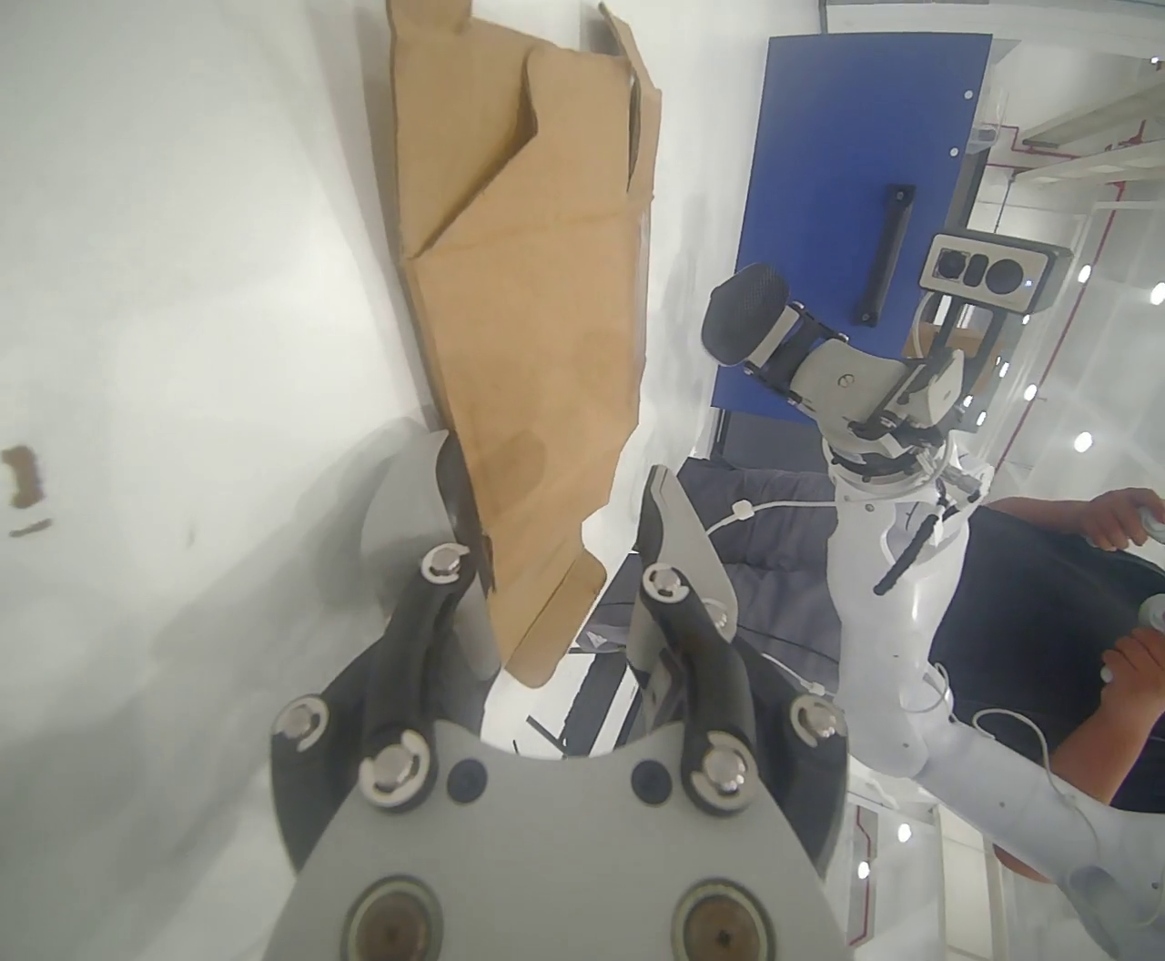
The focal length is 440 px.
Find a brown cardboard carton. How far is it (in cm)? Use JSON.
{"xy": [523, 141], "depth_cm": 10.4}
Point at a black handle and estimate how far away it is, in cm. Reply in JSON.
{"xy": [899, 198], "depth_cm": 40.3}
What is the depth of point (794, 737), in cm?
6.5
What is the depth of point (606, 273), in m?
0.156
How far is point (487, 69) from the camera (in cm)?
9.0
